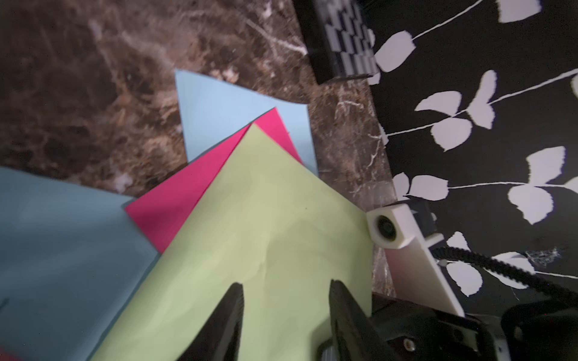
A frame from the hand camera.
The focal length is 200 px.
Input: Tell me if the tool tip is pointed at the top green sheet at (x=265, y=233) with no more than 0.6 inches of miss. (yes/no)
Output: no
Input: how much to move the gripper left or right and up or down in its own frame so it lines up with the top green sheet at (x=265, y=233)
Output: 0.6 inches left, then 0.9 inches down
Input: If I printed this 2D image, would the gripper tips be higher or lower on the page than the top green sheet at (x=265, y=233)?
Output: lower
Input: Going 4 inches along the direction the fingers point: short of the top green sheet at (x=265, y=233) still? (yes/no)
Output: no
